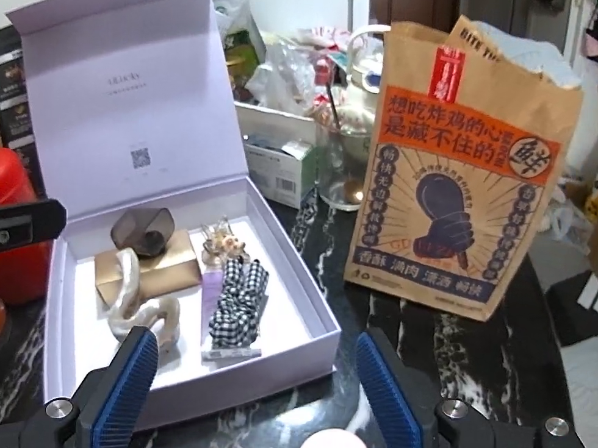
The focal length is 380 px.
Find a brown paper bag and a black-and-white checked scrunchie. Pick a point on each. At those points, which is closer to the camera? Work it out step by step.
Brown paper bag: pixel (473, 134), depth ≈ 22.3 cm
Black-and-white checked scrunchie: pixel (242, 291), depth ≈ 31.0 cm
Comparison: 22.3 < 31.0
Closer to the camera: brown paper bag
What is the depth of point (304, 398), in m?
0.274
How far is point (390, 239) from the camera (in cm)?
30.9
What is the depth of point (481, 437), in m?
0.065
